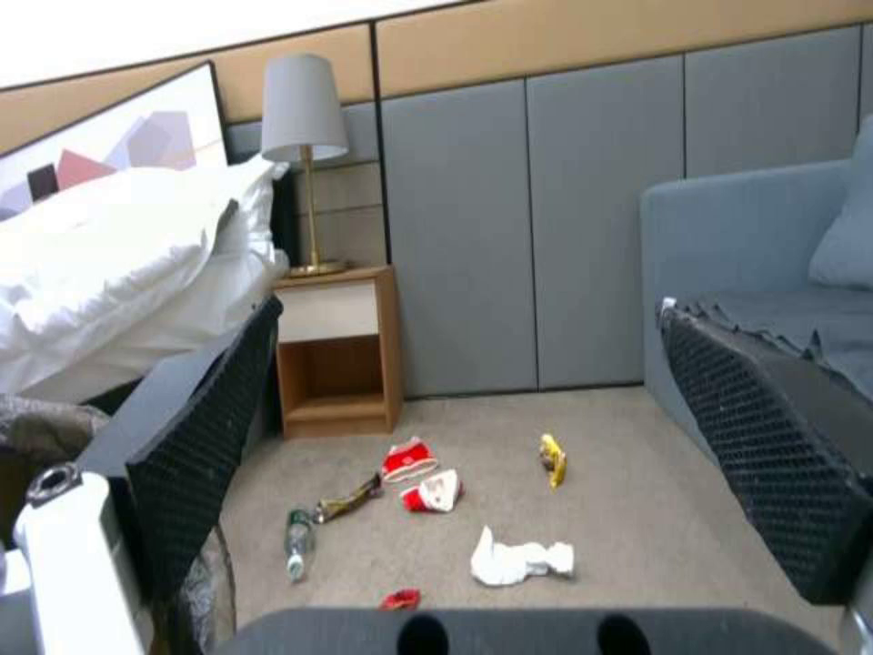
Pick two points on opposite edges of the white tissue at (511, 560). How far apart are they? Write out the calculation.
Physical size: about 18.1 cm
Edges: (474, 552), (571, 574)
Size in pixels = sqrt((571 - 474)^2 + (574 - 552)^2) = 99 px
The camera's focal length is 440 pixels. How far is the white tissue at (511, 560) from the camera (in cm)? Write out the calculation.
Depth = focal length * physical size / size in pixels = 440 * 18.1 / 99 = 80.4 cm
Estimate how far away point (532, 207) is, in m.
1.672
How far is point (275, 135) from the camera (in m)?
1.472
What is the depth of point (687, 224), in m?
1.430
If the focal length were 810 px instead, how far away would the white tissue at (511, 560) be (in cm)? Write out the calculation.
Depth = focal length * physical size / size in pixels = 810 * 18.1 / 99 = 148.1 cm
